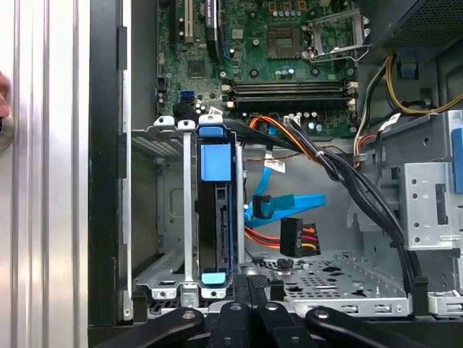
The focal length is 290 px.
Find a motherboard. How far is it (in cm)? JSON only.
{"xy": [239, 59], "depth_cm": 35.5}
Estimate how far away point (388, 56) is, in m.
0.340
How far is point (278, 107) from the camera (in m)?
0.333
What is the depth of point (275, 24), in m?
0.356
